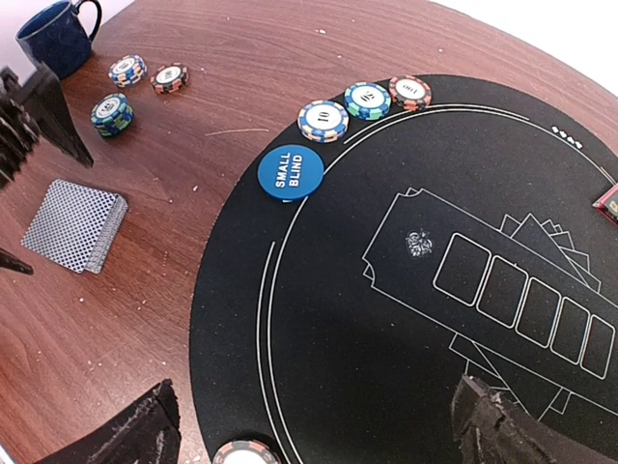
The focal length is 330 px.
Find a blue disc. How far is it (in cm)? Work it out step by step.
Position in the image: (291, 171)
Endpoints: (258, 172), (323, 172)
Span in pixels = 323 - 258 = 65 px
True span ≈ 4.9 cm
Depth = focal length × true span / span in pixels = 330 × 4.9 / 65 = 24.9 cm
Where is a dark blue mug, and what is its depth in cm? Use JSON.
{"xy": [70, 45], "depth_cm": 29.4}
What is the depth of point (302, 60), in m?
0.306
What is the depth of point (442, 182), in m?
0.240
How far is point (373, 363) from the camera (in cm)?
18.6
